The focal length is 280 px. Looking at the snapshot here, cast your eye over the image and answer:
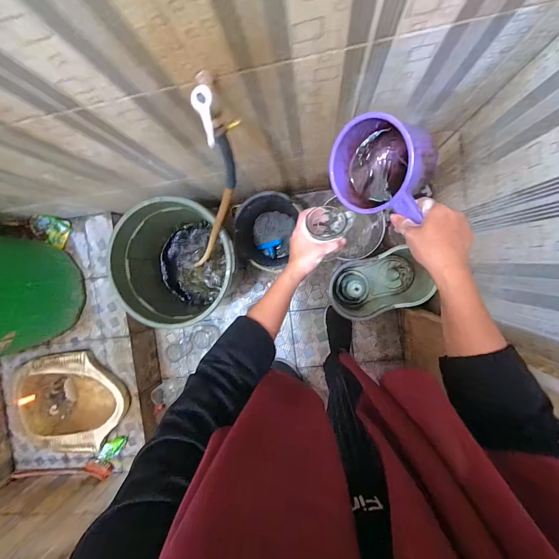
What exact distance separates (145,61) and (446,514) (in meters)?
0.592

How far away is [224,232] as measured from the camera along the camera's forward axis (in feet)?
2.781

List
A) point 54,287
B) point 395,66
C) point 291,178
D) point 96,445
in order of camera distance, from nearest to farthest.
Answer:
point 395,66 < point 291,178 < point 96,445 < point 54,287

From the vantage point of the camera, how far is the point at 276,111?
1.847ft

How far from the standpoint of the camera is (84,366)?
1.130 m

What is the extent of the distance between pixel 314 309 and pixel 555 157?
87.6 cm

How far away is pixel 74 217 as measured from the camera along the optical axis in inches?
43.67

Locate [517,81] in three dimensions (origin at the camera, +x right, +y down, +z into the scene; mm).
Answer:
(456, -380, 544)

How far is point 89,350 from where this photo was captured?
46.26 inches

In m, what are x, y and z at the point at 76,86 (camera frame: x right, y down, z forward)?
(-0.302, -0.287, 0.424)

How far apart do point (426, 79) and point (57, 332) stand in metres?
1.510

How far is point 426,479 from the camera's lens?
0.225 metres

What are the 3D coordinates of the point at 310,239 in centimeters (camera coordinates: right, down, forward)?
(5.6, -7.0, 49.8)

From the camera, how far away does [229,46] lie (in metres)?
0.390

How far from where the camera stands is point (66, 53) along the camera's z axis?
1.209 ft

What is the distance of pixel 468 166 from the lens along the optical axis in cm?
75.4

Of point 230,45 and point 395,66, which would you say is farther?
point 395,66

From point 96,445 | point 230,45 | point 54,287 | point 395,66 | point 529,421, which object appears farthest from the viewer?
point 54,287

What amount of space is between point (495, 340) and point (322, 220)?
0.325 metres

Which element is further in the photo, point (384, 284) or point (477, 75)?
point (384, 284)

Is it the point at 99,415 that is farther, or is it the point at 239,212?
the point at 99,415

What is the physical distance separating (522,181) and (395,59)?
34.4 centimetres

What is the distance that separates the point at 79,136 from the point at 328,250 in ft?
1.789
